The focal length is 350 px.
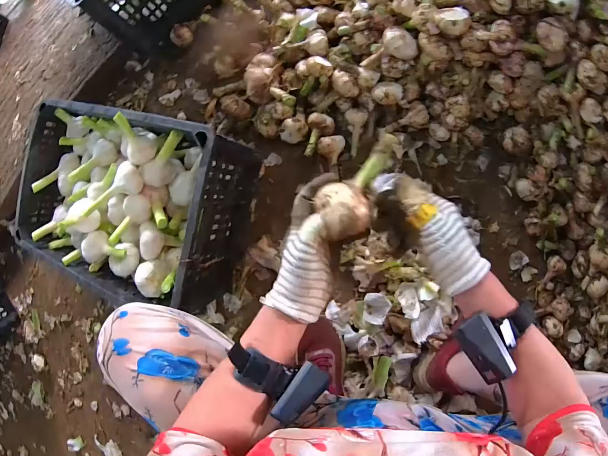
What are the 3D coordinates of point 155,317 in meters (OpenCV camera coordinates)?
(-0.172, 0.102, 0.362)

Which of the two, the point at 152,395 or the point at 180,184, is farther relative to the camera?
the point at 180,184

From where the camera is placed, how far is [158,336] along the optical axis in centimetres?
34.9

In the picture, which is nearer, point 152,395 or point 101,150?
point 152,395

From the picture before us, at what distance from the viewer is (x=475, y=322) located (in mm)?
273

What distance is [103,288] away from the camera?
1.565 ft

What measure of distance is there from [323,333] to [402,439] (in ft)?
1.171

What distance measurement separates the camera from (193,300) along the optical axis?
534 millimetres

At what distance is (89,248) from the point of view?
0.490m

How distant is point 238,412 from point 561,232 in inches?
24.60

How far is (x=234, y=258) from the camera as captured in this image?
0.643 meters

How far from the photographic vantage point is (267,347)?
31.7 centimetres

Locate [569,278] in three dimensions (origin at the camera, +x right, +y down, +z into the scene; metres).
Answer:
(0.528, 0.091, 0.530)

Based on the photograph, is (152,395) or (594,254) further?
(594,254)

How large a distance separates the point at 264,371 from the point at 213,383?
0.055 metres

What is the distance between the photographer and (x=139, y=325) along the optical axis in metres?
0.348

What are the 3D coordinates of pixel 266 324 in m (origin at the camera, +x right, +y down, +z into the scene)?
(-0.037, 0.094, 0.326)

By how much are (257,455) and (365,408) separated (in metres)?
0.158

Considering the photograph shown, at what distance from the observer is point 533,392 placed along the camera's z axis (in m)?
0.259

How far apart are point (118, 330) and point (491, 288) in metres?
0.402

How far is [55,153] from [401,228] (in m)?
0.676
